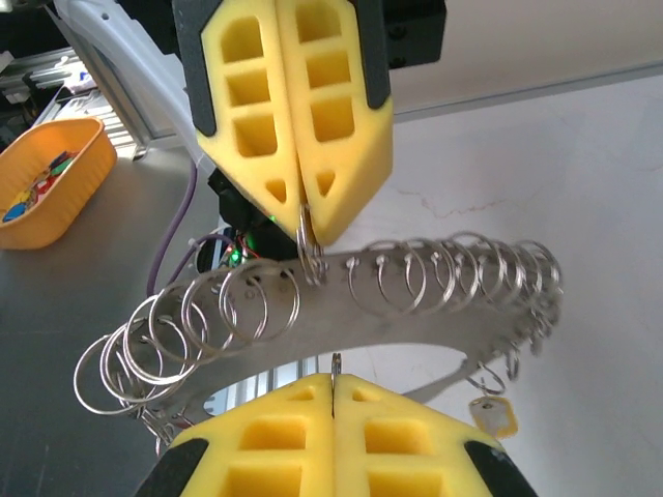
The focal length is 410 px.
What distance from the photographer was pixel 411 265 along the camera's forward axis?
0.379 feet

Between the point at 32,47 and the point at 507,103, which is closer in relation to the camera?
the point at 507,103

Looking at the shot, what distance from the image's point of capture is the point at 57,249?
572mm

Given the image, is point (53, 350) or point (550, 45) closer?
point (53, 350)

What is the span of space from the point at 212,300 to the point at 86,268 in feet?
1.691

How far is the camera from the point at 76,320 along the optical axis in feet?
1.581

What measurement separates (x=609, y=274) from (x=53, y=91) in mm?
1190

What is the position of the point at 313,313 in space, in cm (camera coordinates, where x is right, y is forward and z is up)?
(-0.5, 11.8, -1.9)

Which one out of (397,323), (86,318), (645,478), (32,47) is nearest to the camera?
(397,323)

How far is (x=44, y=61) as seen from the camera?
100.6 centimetres

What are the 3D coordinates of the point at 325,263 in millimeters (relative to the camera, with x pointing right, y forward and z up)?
(-1, 109, -4)

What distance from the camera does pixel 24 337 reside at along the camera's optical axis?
1.576ft

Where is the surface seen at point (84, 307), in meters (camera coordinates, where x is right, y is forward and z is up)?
(-0.299, 0.493, -0.071)

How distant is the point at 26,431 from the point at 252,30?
477 millimetres

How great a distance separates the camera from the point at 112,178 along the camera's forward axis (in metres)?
0.658

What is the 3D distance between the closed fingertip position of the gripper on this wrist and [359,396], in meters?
0.014

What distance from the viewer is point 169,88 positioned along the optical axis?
35.9 centimetres

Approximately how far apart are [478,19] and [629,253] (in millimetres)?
407

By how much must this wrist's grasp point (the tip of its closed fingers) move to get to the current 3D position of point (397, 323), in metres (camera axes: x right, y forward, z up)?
(0.020, 0.034, 0.010)

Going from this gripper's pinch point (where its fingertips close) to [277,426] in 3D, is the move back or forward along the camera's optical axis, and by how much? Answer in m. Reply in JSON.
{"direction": "back", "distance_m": 0.022}

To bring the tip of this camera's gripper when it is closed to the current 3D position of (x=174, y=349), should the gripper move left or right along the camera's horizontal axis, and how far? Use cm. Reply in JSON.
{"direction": "left", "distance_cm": 4.5}

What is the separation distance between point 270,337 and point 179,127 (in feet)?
1.044

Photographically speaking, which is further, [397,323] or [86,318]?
[86,318]

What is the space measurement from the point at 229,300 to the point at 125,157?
685 mm

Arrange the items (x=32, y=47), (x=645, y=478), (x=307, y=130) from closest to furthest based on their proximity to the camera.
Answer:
(x=307, y=130), (x=645, y=478), (x=32, y=47)

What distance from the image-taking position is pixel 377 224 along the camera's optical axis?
495 mm

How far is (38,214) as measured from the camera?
1.762 feet
